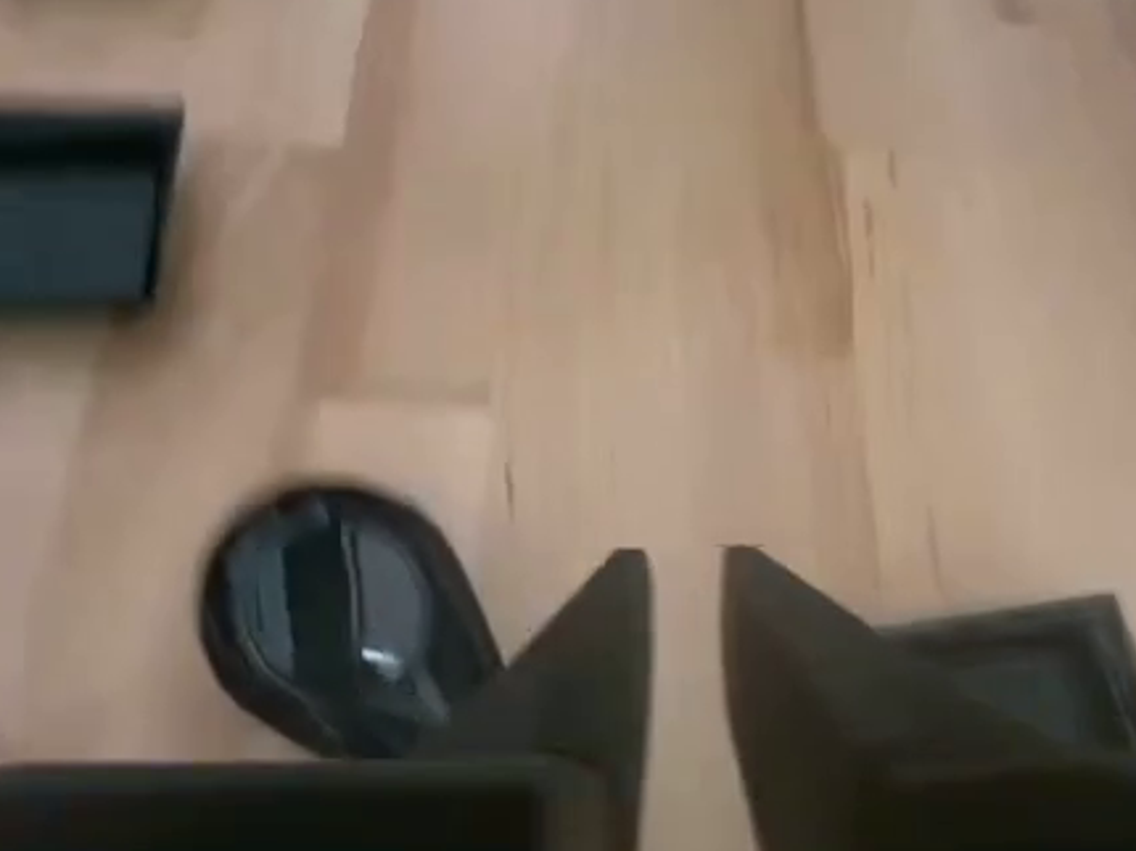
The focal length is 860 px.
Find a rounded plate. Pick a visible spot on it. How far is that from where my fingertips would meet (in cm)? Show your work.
Where the fingertips would meet: pixel (691, 583), depth ≈ 10.9 cm
Rounded plate: pixel (334, 614), depth ≈ 17.0 cm
Ahead = object depth - fingertip depth = 17.0 - 10.9 = 6.1 cm
Right of the fingertips ≈ -6.5 cm
Down from the fingertips ≈ 1.7 cm
Total distance = √(ahead² + right² + down²) = √(6.1² + (-6.5)² + 1.7²) = 9.1 cm
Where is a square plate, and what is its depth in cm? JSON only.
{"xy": [1026, 667], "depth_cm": 18.4}
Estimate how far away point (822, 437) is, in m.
0.213
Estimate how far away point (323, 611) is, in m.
0.170
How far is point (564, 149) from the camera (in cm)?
24.5
